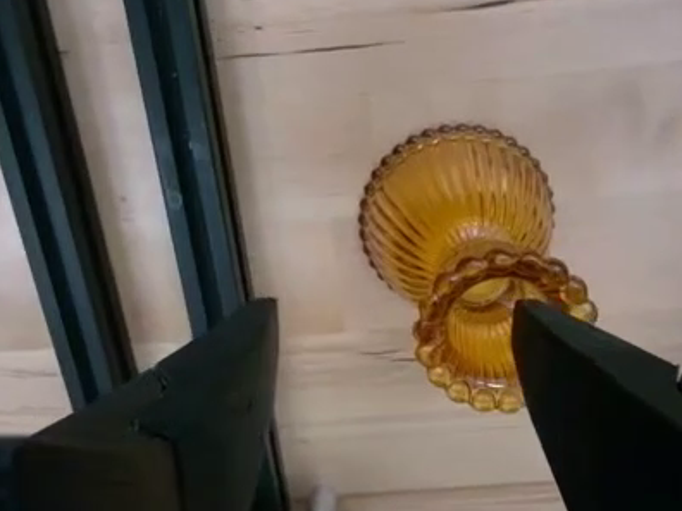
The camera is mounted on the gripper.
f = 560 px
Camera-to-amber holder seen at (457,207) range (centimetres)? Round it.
16
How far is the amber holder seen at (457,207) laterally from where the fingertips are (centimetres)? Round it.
2 right
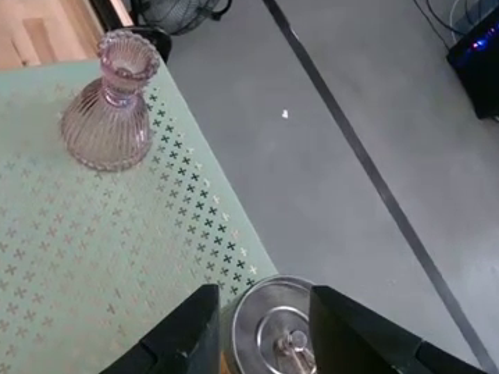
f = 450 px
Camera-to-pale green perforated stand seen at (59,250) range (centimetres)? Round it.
30
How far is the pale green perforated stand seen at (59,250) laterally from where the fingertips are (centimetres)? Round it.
13 left
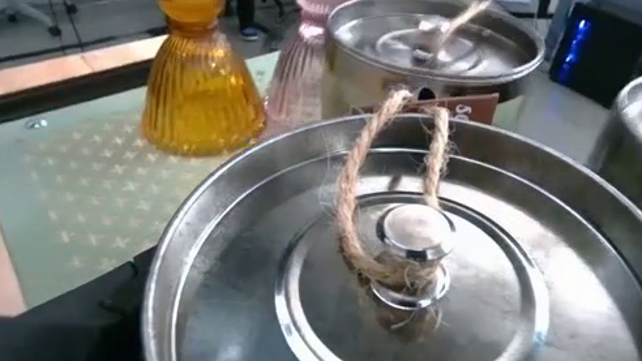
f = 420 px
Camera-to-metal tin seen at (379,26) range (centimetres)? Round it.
15
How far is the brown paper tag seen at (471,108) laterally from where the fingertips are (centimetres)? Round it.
2 right
